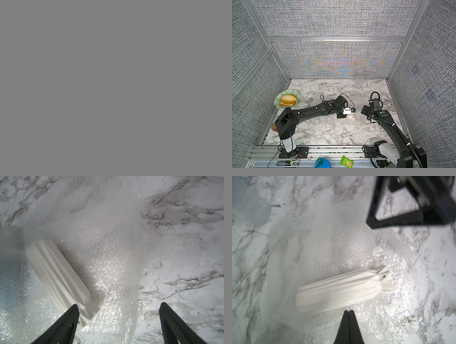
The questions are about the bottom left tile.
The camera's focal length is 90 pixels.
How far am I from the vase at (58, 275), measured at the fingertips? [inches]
6.0 in.
